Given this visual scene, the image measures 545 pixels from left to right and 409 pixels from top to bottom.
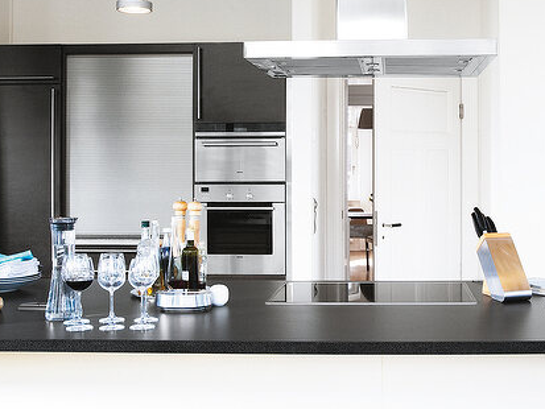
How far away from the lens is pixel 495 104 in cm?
436

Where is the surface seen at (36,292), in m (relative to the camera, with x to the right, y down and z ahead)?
(-0.81, 0.30, 2.95)

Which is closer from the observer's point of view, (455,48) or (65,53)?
(455,48)

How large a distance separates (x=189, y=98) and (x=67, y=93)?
29.5 inches

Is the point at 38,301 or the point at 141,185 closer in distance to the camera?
the point at 38,301

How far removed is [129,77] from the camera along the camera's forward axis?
4.95 meters

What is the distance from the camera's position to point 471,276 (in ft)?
16.3

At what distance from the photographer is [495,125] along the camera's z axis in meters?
4.38

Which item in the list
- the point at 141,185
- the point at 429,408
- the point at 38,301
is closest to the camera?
the point at 429,408

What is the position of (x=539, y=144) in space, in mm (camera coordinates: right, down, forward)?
(1482, -331, 4228)

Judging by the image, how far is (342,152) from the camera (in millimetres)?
5456

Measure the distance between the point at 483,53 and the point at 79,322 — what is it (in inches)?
57.2

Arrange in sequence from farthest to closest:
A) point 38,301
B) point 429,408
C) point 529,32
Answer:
point 529,32 → point 38,301 → point 429,408

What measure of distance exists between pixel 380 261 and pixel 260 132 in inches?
47.2

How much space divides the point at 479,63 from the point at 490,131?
1991 millimetres

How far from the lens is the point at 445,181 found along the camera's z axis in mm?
5235

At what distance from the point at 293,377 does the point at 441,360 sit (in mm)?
424

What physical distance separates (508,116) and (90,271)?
106 inches

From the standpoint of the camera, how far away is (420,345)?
1957 millimetres

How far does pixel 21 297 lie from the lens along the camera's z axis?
2813mm

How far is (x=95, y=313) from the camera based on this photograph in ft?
8.12

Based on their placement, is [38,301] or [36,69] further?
[36,69]

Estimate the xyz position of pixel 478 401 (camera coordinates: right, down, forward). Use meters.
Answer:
(0.59, 0.56, 2.24)
